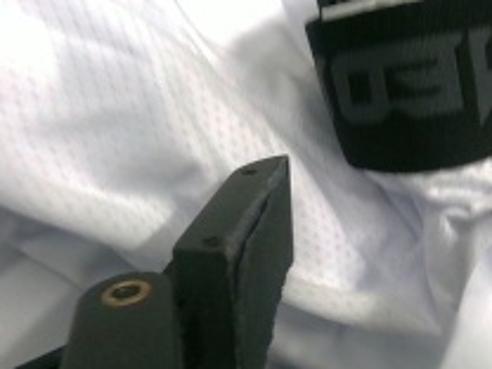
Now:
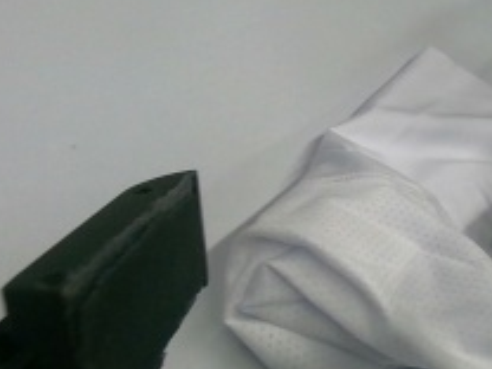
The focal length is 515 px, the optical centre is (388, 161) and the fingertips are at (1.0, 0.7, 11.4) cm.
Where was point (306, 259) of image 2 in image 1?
out of view
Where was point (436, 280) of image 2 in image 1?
[59, 76]
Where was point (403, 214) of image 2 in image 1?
out of view
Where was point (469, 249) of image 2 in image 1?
[133, 31]
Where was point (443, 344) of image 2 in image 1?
[52, 172]
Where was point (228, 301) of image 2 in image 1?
out of view
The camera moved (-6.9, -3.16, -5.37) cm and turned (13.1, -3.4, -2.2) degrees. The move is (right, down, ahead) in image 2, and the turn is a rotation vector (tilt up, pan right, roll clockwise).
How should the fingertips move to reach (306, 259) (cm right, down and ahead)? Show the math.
Same point in image 1: out of view, so can't triangulate
Estimated depth ≈ 14.3 cm
Right of the camera = (x − centre x) × depth / focal length = (306 − 388) × 14.3 / 515 = -2.3 cm
Down from the camera = (y − centre y) × depth / focal length = (259 − 161) × 14.3 / 515 = 2.7 cm
From the fingertips = (right, down, depth) − fingertips = (-2.3, 2.7, 14.3) − (1.0, 0.7, 11.4) = (-3.3, 2.0, 2.9) cm
If I closed now, would that point be between the fingertips? no
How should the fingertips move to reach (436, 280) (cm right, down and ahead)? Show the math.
Same point in image 1: (59, 76)
Lens distortion: small
Corrected for the turn = (59, 76) rotated by (-13.1, 3.4, 2.2) degrees = (106, 184)
Shift in x = 106 − 436 = -330 px
Pixels from centre = 106 − 388 = -282 px
Depth = (focal length × move right − pixels from centre × move ahead) / shift = (515 × (-6.9) − (-282) × (-5.37)) / (-330) = (-3553.5 − 1514.34) / (-330) = -5067.84 / (-330) = 15.4 cm
Right of the camera = (x − centre x) × depth / focal length = (436 − 388) × 15.4 / 515 = 1.4 cm
Down from the camera = (y − centre y) × depth / focal length = (280 − 161) × 15.4 / 515 = 3.6 cm
From the fingertips = (right, down, depth) − fingertips = (1.4, 3.6, 15.4) − (1.0, 0.7, 11.4) = (0.4, 2.9, 4.0) cm
If I closed now, would that point be between the fingertips? no
